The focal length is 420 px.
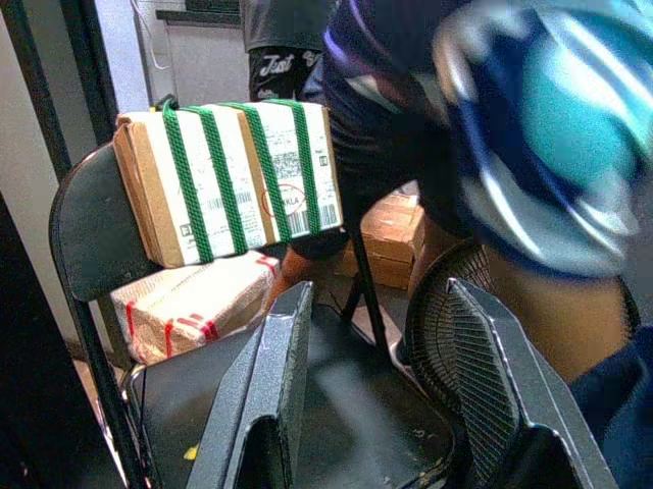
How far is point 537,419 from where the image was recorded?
0.068 metres

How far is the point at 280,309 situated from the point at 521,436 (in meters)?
0.053

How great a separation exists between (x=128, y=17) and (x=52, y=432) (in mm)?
886

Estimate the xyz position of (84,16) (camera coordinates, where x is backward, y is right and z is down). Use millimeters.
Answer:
(-794, -471, -435)

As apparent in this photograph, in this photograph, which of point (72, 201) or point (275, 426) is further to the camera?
point (72, 201)

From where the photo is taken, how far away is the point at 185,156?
427mm

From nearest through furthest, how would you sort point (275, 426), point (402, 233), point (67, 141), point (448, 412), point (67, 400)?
point (275, 426)
point (67, 400)
point (448, 412)
point (67, 141)
point (402, 233)

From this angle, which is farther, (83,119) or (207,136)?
(83,119)

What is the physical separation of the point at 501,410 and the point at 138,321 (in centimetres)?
97.7

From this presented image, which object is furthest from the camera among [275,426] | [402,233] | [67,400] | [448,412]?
[402,233]

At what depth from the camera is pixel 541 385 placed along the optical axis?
0.239ft

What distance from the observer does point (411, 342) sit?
0.660m

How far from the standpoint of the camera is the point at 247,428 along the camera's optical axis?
0.068 metres

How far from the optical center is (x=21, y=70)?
676 mm

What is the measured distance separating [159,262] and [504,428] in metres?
0.424

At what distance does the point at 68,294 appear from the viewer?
0.445 meters

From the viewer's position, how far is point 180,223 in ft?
1.417

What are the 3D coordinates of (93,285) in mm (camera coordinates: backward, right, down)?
(-454, -259, 46)

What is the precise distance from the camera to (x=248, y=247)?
0.471 metres

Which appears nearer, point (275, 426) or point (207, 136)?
point (275, 426)

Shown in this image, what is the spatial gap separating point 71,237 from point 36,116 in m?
0.409

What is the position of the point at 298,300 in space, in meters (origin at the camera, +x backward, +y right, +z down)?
(-0.098, -0.007, 0.013)

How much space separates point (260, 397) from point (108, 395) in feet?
1.584
